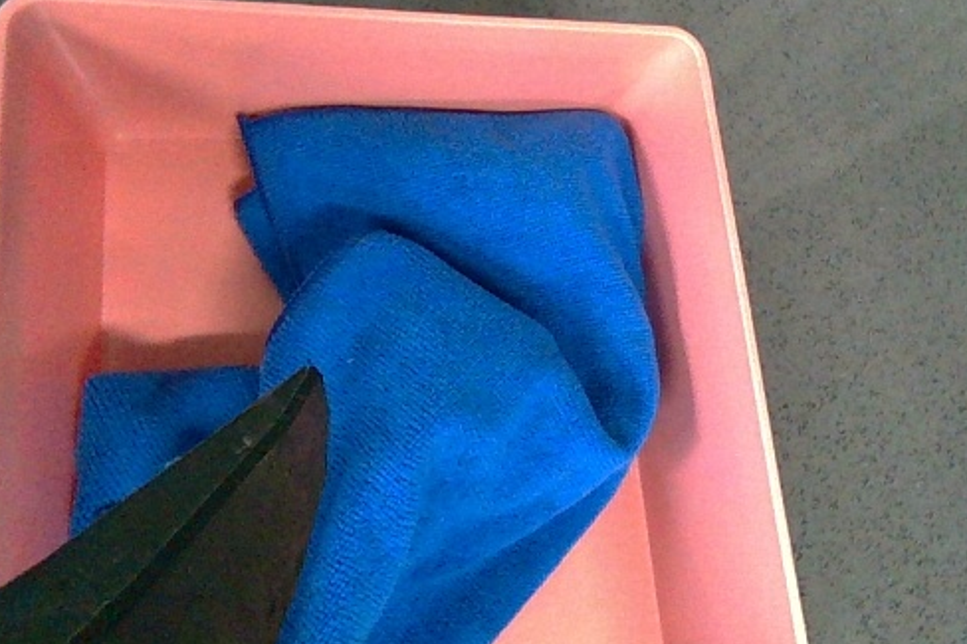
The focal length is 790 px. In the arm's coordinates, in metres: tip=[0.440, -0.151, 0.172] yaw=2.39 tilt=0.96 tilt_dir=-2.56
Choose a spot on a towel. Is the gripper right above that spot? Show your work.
Towel: at (460, 329)
Where the gripper would land: (417, 484)
Gap right in the image ≈ 0.010 m
Gap up in the image ≈ 0.055 m
Image right, in the arm's axes = (cos(yaw), sin(yaw)) = (cos(2.39), sin(2.39)) = (-0.731, 0.683)
Image up, in the arm's axes = (-sin(yaw), cos(yaw)) = (-0.683, -0.731)
Move = gap right × image right + gap up × image up = 0.010 × (-0.731, 0.683) + 0.055 × (-0.683, -0.731) = (-0.045, -0.033) m
Target = tip + move = (0.440, -0.151) + (-0.045, -0.033) = (0.395, -0.184) m
Distance to move = √((-0.045)² + (-0.033)²) = 0.056 m
Lined up (within 0.02 m)? 0.056 ≥ 0.02, so no
